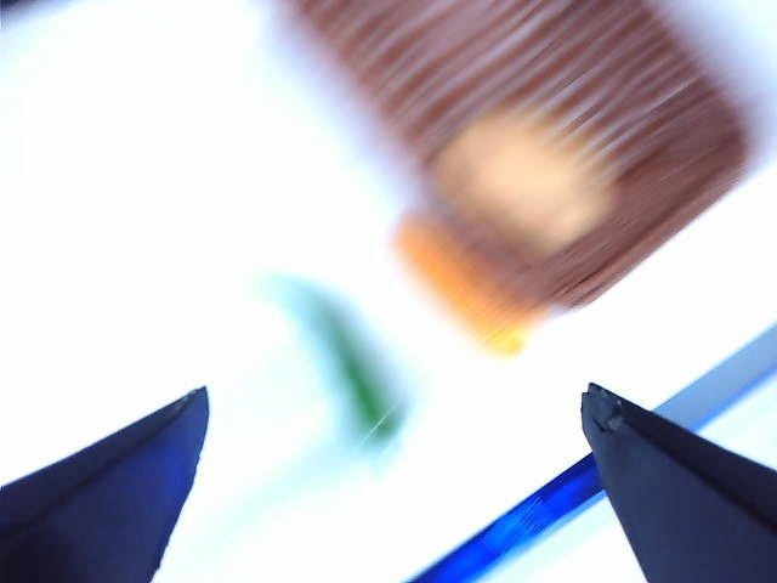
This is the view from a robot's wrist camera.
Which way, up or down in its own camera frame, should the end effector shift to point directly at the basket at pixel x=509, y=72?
Direction: up.
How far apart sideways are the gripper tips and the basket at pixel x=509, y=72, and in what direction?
Something like 8.0 cm to the right.
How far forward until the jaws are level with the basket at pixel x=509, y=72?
The basket at pixel x=509, y=72: 31.4 cm.
